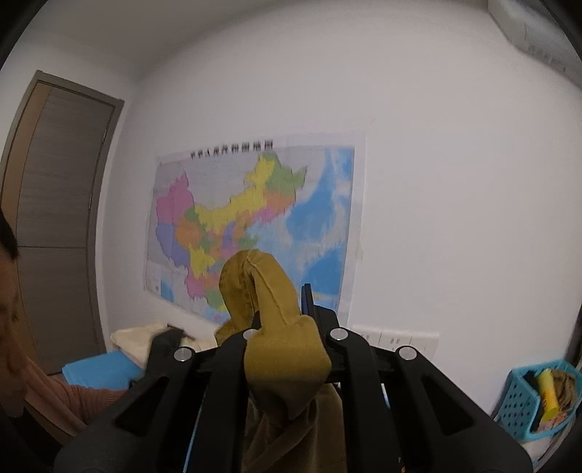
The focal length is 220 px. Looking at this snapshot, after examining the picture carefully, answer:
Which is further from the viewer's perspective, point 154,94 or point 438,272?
point 154,94

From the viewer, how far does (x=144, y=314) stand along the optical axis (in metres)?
0.924

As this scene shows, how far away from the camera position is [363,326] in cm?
53.3

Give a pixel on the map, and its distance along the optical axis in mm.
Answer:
(255, 226), 677 mm

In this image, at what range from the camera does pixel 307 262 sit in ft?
1.995

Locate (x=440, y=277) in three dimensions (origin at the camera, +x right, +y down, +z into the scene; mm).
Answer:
(381, 98, 463)

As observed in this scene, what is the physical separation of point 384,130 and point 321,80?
0.972ft

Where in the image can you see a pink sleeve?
(62, 397)

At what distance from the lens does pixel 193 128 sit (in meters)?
0.832

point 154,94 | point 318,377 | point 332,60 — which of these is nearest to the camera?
point 318,377

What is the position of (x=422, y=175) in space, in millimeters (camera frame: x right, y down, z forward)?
(351, -164, 497)

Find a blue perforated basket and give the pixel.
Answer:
(524,404)

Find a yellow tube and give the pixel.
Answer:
(547, 395)

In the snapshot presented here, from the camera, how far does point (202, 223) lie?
76.7 centimetres

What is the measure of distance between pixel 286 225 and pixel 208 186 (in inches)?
13.80

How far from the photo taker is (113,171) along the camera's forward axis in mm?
1184

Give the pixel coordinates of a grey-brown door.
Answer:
(55, 218)

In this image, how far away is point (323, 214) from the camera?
597 millimetres

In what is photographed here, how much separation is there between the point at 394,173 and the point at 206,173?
64.4cm

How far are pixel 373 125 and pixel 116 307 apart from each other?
1669 mm

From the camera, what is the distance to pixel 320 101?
61.5 centimetres

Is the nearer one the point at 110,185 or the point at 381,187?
the point at 381,187
